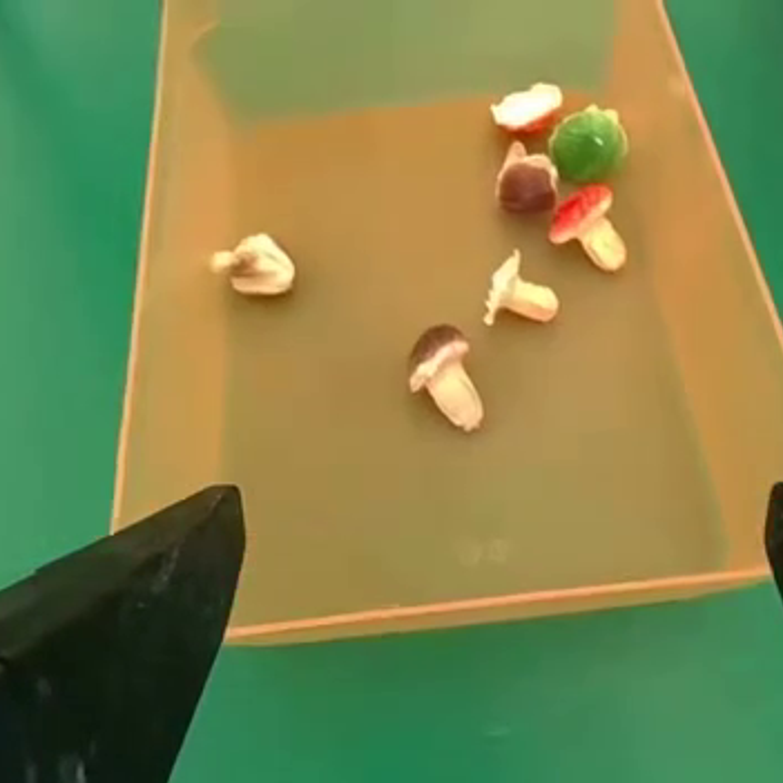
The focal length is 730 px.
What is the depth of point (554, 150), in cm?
30.6
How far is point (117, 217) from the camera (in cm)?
32.2
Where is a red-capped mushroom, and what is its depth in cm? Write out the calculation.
Position in the image: (581, 215)
Opposite edges: (552, 241), (613, 225)
Size in pixels = √((613 − 552)² + (241 − 225)²) = 63 px
Physical size ≈ 2.4 cm
Distance = focal length × physical size ÷ size in pixels = 730 × 2.4 ÷ 63 = 27.8 cm
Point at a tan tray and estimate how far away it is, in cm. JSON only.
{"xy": [581, 509], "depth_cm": 24.5}
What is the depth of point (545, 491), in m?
0.25
